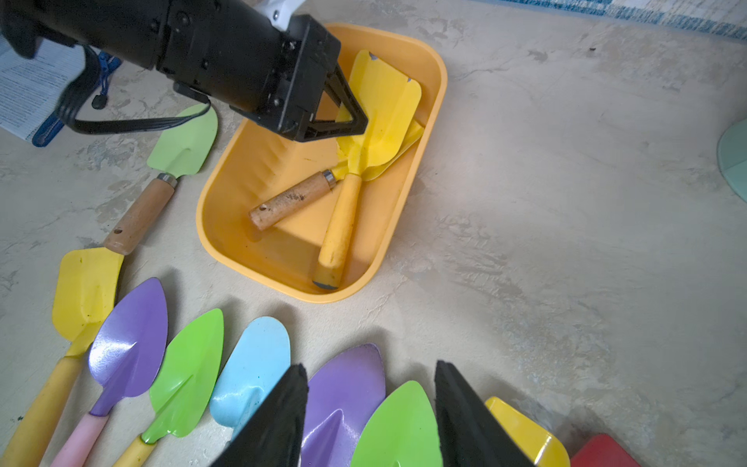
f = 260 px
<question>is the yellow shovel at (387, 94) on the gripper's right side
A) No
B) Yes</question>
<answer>B</answer>
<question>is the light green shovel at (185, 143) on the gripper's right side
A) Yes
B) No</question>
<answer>B</answer>
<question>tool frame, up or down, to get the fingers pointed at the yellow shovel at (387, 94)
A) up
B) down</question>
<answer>A</answer>
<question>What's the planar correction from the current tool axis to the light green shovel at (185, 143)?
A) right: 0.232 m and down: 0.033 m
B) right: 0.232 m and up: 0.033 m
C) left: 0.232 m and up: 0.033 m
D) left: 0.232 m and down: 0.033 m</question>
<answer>C</answer>
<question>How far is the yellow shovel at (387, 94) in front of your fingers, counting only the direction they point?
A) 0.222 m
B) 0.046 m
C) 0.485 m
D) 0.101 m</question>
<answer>A</answer>
